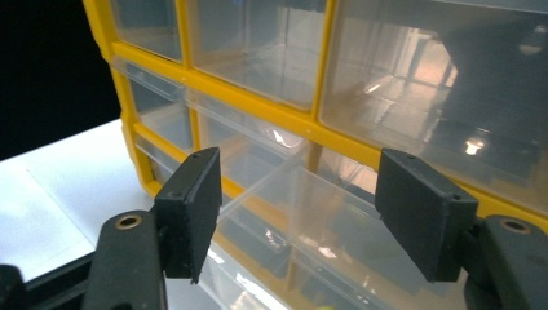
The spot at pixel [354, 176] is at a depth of 0.17 metres.
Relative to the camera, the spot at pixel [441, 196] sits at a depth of 0.07 metres.
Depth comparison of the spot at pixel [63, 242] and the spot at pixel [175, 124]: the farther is the spot at pixel [63, 242].
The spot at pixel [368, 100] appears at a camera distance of 0.15 metres.
